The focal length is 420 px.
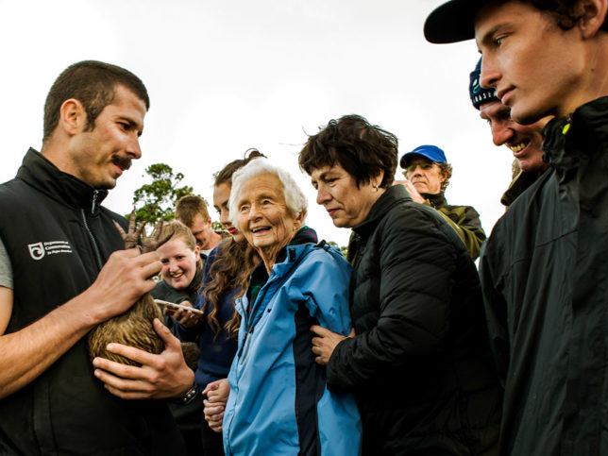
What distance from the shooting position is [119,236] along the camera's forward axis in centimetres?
252

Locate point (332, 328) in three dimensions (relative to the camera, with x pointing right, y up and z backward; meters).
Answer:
(0.16, -0.57, -2.37)

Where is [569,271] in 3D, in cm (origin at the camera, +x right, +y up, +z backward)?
(81, -13, -129)

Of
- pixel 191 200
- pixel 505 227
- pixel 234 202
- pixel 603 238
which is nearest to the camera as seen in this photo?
pixel 603 238

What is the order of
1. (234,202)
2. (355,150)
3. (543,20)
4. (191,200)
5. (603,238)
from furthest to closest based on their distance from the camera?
1. (191,200)
2. (234,202)
3. (355,150)
4. (543,20)
5. (603,238)

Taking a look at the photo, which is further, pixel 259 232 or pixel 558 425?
pixel 259 232

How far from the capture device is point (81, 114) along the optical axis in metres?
2.26

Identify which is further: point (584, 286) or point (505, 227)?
point (505, 227)

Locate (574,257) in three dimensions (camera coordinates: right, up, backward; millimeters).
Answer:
(821, -89, -1276)

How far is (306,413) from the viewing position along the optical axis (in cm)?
220

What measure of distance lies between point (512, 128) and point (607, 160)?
1.40 m

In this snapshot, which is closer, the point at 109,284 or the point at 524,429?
the point at 524,429

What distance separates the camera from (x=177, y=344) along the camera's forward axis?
2228mm

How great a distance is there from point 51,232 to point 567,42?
2.23 m

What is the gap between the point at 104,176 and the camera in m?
2.31

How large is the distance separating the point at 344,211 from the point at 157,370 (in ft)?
4.83

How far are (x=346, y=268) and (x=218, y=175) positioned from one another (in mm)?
2214

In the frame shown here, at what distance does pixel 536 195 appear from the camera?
162 cm

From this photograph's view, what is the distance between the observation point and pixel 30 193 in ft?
6.69

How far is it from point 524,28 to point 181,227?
4.20 m

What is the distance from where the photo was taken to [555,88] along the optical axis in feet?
4.57

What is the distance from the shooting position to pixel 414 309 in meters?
1.98

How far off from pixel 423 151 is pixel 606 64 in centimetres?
383
